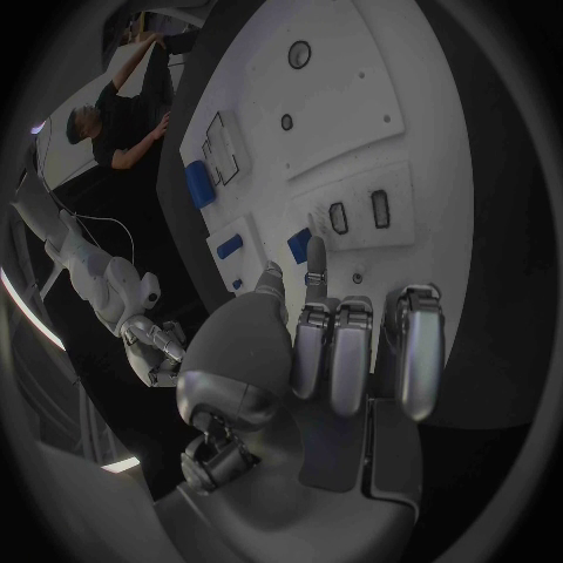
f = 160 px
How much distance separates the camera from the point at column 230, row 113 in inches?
around 5.8 in
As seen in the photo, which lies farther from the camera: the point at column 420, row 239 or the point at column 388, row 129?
the point at column 420, row 239
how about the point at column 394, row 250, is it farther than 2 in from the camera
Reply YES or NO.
YES
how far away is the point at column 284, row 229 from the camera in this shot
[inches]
around 7.5 in
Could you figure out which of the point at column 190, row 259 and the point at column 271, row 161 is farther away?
the point at column 190, row 259
